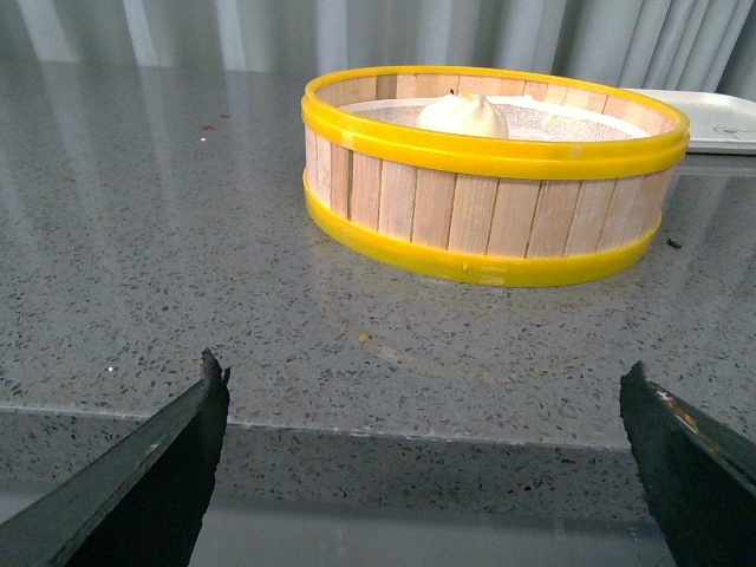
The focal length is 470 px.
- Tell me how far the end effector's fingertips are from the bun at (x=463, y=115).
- ~215 millimeters
